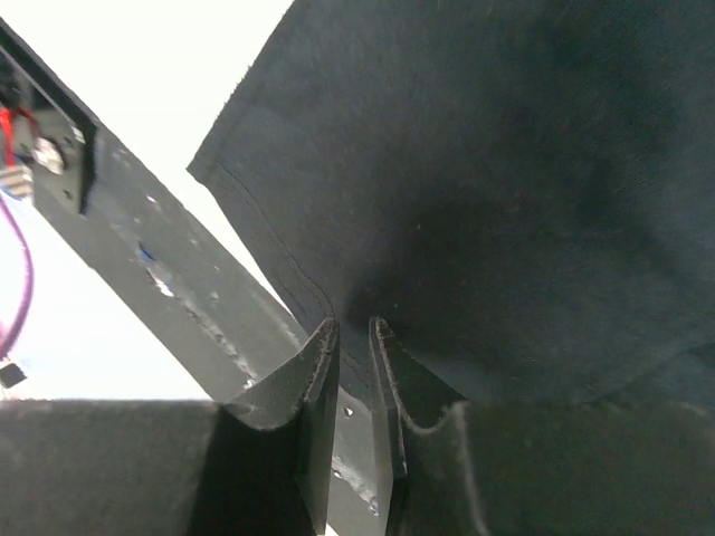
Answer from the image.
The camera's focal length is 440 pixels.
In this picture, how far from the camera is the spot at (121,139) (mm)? about 206 mm
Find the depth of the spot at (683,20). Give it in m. about 0.085 m
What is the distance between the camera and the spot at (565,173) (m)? about 0.108 m
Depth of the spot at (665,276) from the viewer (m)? about 0.106 m
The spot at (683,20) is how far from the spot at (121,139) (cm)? about 21.4 cm
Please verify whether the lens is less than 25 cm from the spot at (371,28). yes
